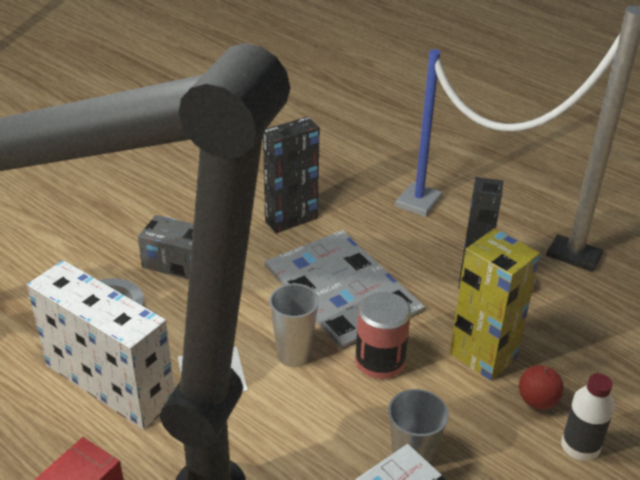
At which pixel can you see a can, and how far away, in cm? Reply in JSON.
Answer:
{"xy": [382, 335], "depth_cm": 125.7}

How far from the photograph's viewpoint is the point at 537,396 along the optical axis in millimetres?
1247

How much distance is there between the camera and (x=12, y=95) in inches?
75.60

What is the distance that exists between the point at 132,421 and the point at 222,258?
1.593 feet

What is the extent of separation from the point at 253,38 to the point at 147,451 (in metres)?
1.21

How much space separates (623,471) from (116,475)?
2.157 ft

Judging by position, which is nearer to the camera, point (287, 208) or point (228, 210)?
point (228, 210)

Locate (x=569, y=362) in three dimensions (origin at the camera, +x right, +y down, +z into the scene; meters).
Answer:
(0.370, 0.182, 1.351)

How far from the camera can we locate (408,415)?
121.0cm

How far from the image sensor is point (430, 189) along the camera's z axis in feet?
5.45

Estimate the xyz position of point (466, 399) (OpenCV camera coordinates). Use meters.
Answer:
(0.208, 0.226, 1.291)

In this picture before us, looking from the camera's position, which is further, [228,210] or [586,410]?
[586,410]

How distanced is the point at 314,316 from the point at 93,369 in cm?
31.0

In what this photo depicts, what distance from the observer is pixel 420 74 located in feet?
6.65

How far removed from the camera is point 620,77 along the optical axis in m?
1.31

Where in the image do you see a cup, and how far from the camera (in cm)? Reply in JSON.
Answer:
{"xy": [294, 328], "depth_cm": 127.1}

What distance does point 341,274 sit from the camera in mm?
1479

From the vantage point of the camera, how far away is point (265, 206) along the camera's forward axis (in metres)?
1.57

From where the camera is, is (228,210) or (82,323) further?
(82,323)
